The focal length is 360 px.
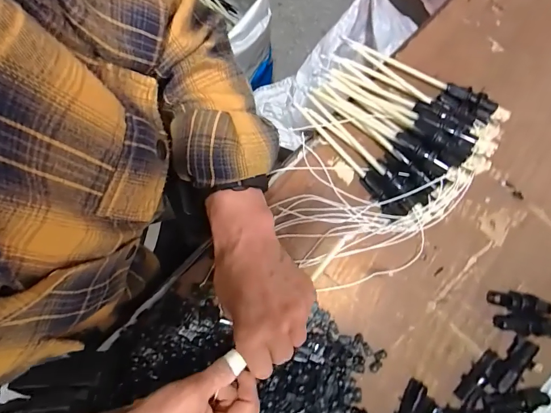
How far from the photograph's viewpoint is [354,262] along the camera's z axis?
428 mm

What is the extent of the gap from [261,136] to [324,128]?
161 mm

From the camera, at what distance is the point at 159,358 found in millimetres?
396

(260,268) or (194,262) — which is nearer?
(260,268)

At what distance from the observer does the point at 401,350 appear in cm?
41.7

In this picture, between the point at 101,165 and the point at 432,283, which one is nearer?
the point at 101,165

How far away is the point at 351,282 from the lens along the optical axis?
1.394 ft

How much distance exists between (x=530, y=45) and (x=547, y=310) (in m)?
0.340

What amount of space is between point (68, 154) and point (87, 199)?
0.111 feet

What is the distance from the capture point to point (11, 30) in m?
0.152

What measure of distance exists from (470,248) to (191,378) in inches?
13.75

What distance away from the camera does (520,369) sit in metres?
0.395

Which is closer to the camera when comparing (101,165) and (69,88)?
(69,88)

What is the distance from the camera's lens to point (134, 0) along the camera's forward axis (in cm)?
22.4

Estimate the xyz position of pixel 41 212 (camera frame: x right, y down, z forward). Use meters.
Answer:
(-0.124, 0.003, 0.190)

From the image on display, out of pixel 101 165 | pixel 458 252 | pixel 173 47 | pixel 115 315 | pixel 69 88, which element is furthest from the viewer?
pixel 458 252

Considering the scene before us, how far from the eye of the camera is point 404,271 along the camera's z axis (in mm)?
433

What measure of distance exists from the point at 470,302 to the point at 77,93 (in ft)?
1.470

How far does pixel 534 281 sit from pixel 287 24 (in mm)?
1070

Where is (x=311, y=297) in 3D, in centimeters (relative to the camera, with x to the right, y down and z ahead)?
(2.8, 7.2, 28.7)

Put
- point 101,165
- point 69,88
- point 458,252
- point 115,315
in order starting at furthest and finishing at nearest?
point 458,252 → point 115,315 → point 101,165 → point 69,88

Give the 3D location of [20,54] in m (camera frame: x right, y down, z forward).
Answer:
(-0.115, -0.069, 0.161)

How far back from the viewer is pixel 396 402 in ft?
1.359
